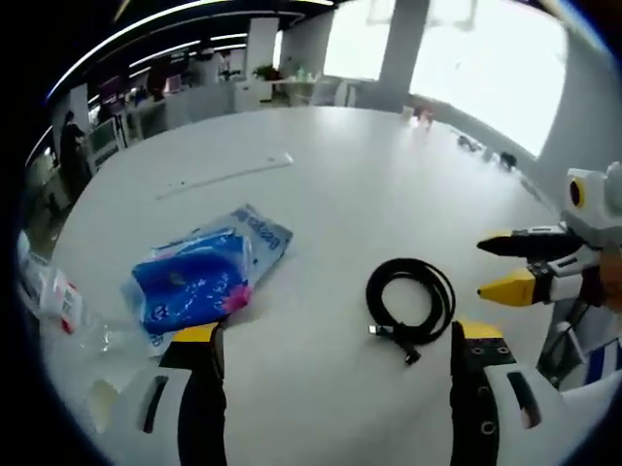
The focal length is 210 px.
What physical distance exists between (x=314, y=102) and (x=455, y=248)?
273.9 centimetres

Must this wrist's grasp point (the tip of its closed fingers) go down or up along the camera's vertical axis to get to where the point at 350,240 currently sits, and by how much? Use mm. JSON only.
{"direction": "up", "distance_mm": 48}

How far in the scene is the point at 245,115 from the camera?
0.703 meters

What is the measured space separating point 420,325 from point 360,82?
9.871 ft

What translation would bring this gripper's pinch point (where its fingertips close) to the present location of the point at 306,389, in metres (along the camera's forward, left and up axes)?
(0.021, 0.019, -0.082)

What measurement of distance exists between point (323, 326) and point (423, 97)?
2644mm

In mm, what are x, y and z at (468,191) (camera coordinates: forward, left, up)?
(454, -369, 126)

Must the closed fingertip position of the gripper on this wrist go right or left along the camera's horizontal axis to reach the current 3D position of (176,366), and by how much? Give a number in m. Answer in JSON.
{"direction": "left", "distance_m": 0.061}

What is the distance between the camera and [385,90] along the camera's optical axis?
2.205m

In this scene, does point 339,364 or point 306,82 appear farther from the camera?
point 306,82

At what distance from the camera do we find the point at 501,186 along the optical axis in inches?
22.25

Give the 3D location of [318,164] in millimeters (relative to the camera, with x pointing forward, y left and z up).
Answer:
(416, 27, 156)

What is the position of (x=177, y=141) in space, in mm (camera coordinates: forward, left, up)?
(496, 523, 331)

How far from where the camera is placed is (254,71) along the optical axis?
7.622 feet

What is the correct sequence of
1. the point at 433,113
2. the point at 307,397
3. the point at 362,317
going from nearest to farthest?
the point at 307,397 → the point at 362,317 → the point at 433,113

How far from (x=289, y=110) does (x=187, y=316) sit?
0.918 m

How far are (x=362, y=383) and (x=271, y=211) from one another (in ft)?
0.833

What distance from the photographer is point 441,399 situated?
13.9 centimetres

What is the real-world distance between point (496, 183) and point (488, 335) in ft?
2.579

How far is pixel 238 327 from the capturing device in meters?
0.175

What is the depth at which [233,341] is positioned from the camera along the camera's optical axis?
165 millimetres

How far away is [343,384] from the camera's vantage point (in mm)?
151

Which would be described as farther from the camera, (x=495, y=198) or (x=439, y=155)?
(x=439, y=155)

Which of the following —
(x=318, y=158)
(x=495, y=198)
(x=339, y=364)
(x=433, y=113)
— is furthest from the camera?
(x=433, y=113)

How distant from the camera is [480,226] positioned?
0.349 m

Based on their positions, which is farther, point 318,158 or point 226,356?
point 318,158

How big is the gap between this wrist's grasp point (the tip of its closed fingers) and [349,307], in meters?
0.090
